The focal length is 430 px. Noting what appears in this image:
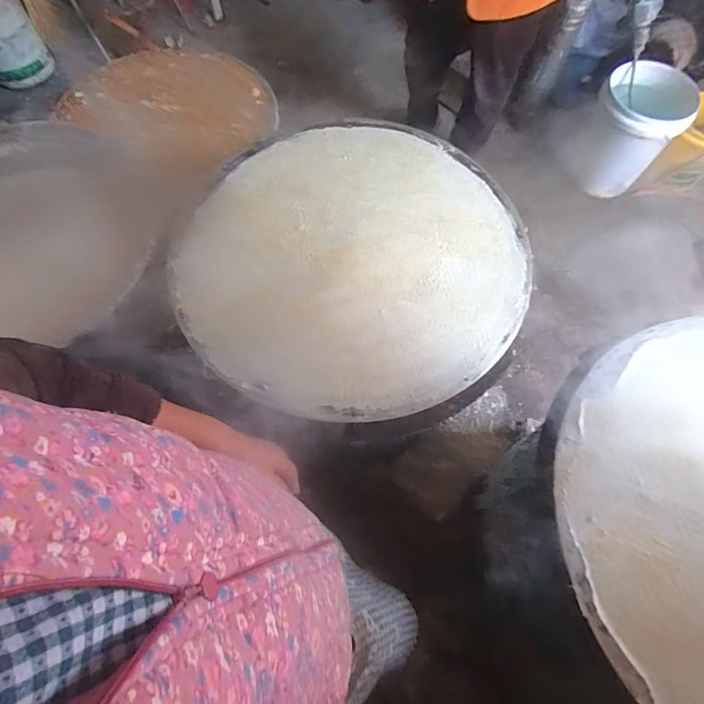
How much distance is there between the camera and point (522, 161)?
1833 mm

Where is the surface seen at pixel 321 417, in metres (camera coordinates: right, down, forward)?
(-0.046, 0.097, 0.639)

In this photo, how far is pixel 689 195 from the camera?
175.1 cm

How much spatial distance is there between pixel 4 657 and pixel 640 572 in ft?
2.15

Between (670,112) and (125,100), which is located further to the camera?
(670,112)

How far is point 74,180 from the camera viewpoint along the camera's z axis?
88.7 cm

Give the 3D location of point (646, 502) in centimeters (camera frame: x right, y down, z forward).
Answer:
(39.7, 20.3, 57.4)

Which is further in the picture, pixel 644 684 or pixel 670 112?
pixel 670 112

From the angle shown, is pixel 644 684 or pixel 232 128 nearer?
pixel 644 684

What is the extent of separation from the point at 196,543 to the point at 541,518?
1.10m

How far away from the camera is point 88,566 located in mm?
179

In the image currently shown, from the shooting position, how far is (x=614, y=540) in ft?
1.84

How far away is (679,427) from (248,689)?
64.4 cm

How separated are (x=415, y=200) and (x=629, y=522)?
0.61m

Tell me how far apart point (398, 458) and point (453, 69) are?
5.120 feet

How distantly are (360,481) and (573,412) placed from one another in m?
0.70

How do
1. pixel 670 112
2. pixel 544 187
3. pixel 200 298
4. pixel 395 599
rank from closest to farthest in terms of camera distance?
pixel 395 599 < pixel 200 298 < pixel 670 112 < pixel 544 187

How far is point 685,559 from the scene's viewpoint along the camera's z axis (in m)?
0.55

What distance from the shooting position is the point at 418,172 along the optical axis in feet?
2.69

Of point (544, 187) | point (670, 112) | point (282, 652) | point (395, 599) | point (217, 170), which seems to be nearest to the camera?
point (282, 652)

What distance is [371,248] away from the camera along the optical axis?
0.73 metres

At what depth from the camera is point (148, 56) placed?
1.27m

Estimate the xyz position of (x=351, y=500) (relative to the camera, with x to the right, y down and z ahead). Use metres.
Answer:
(-0.001, 0.417, 1.196)
